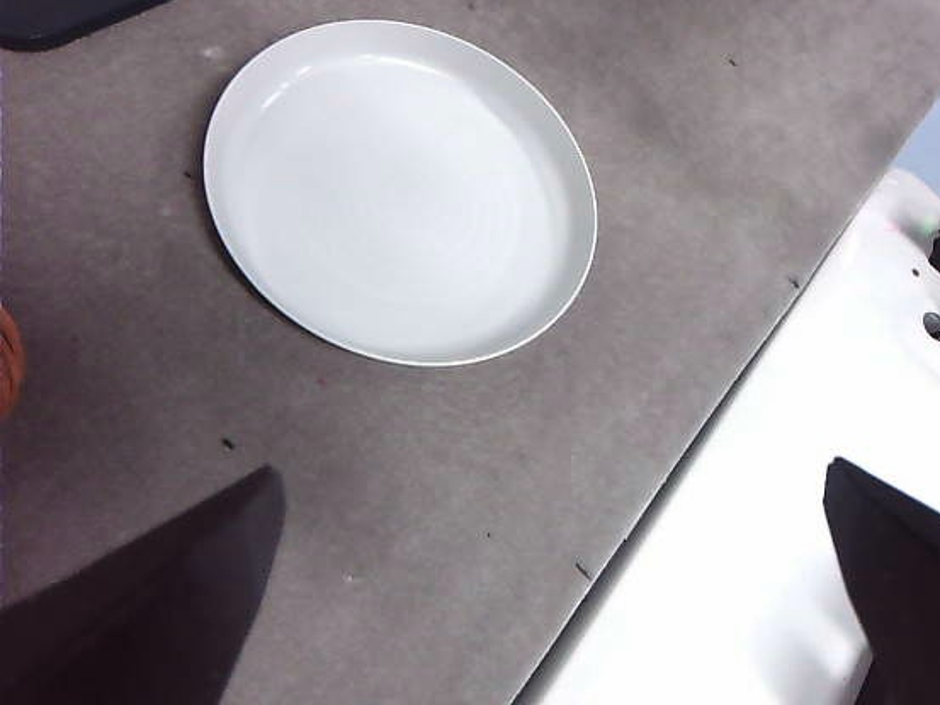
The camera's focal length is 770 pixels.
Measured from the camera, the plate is 38.3cm away.
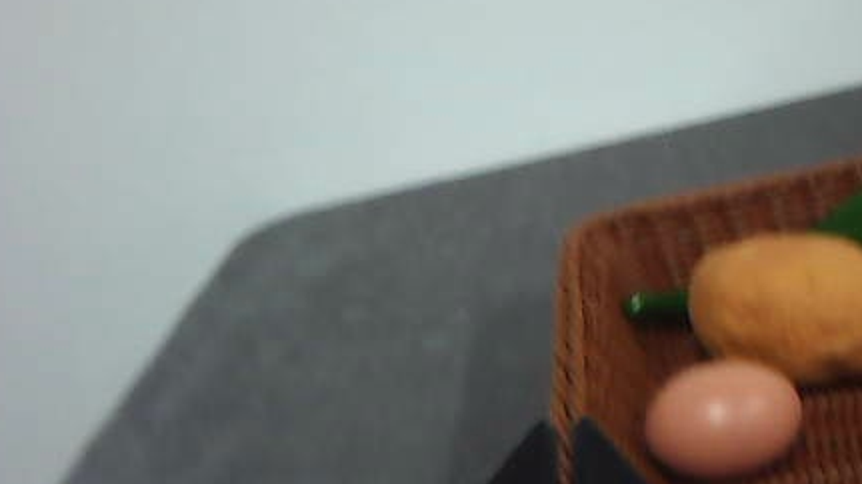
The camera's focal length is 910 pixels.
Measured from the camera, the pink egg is 33.1cm away.
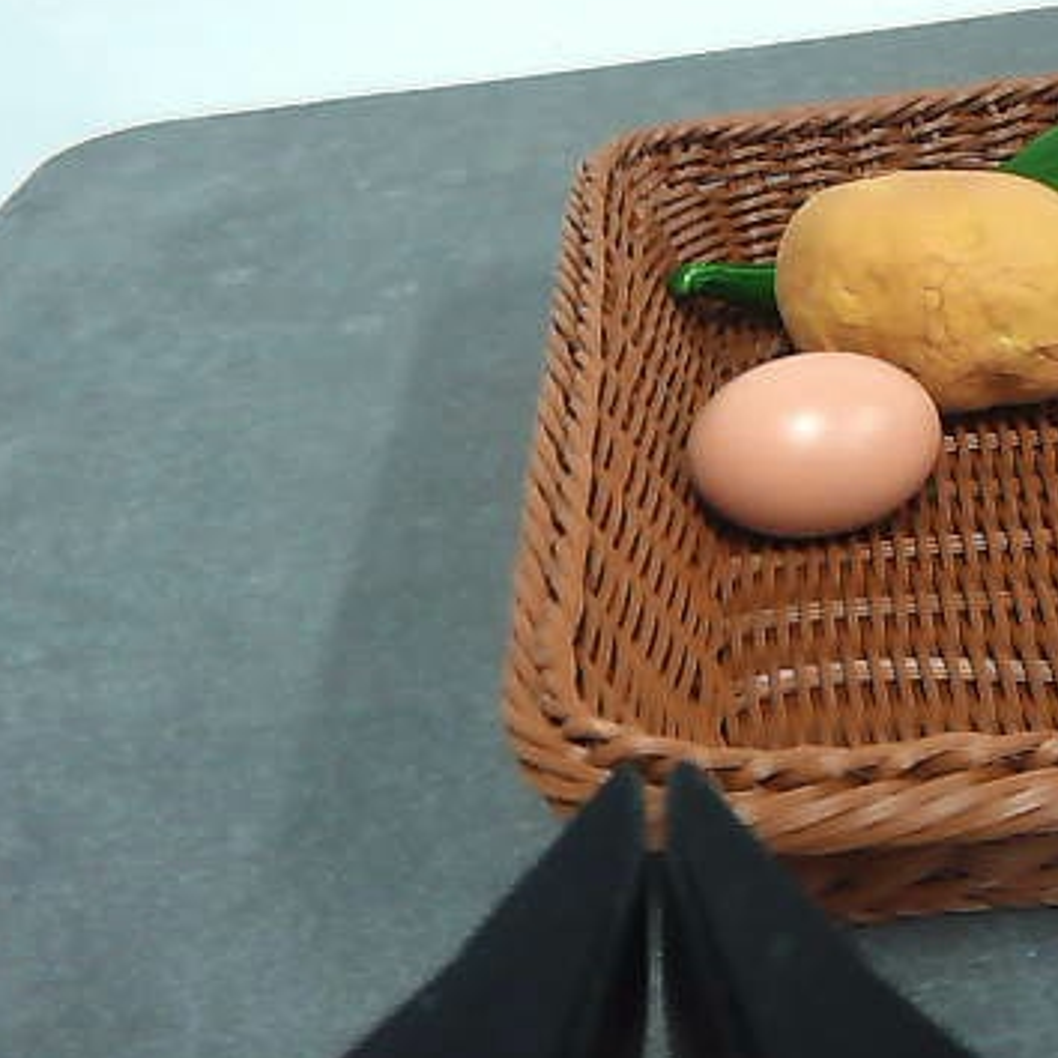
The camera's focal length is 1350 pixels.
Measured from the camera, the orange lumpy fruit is 33.0cm away.
